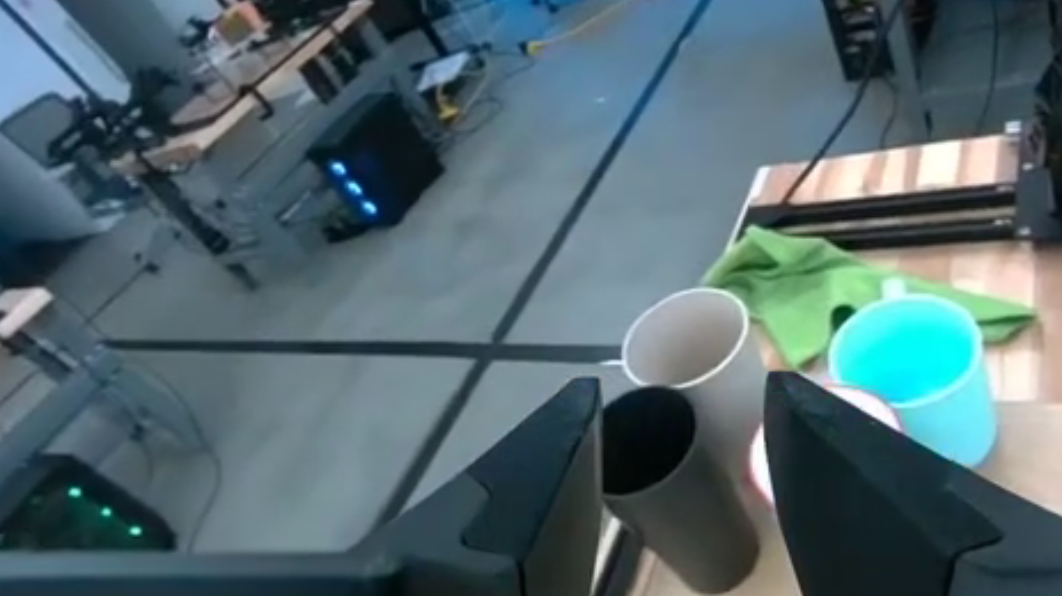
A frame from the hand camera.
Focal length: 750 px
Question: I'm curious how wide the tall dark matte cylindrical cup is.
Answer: 2.5 inches

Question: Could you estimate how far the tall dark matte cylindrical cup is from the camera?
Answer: 15.9 inches

